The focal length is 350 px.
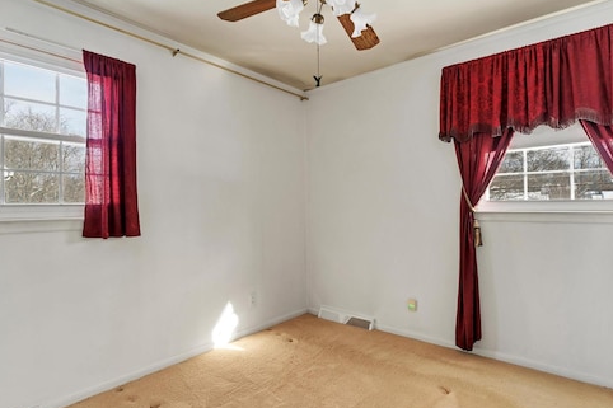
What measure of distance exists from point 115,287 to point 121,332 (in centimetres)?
33

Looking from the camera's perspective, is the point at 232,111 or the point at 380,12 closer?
the point at 380,12

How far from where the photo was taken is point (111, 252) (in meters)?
2.50

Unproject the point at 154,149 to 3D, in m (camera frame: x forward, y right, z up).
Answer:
(2.77, -1.19, 0.43)

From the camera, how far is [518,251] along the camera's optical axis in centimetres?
276

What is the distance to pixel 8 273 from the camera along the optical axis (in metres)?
2.05

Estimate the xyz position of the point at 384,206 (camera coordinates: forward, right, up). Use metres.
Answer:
(3.50, 0.77, -0.03)

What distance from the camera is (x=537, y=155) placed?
2.76 metres

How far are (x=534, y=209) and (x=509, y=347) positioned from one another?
1.11m

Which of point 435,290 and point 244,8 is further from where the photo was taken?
point 435,290

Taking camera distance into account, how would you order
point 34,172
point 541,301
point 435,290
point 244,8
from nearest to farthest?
point 244,8, point 34,172, point 541,301, point 435,290

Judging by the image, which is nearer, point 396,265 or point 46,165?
point 46,165

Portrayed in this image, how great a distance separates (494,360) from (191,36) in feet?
11.6

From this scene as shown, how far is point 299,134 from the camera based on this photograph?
410 cm

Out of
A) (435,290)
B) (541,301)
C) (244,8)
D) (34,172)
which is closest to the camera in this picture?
(244,8)

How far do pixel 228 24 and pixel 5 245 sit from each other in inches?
81.1

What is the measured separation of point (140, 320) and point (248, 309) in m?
1.08

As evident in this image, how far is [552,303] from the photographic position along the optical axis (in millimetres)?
2617

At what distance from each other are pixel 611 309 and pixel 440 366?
47.4 inches

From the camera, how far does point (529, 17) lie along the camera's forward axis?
8.59 ft

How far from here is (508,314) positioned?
2.80m

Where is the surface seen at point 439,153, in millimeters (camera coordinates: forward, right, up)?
(3161, 1175, 448)

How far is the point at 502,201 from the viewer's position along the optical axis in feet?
9.46
